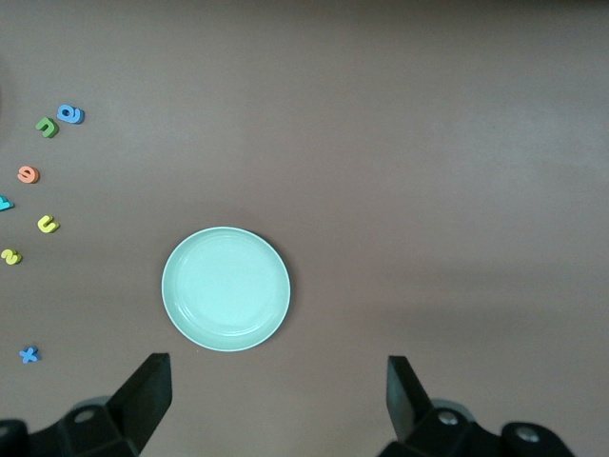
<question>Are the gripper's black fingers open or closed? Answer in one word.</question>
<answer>Open</answer>
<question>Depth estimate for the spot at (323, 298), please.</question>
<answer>23 inches</answer>
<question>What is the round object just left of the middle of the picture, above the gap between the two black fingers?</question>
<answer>A pale green plate</answer>
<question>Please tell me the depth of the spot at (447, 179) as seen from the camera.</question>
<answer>22 inches</answer>
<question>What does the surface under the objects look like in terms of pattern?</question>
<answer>It is a plain grey-brown surface with no printed pattern.</answer>
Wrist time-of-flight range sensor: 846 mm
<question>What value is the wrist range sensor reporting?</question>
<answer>846 mm</answer>
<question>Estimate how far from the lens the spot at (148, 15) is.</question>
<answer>21 inches</answer>
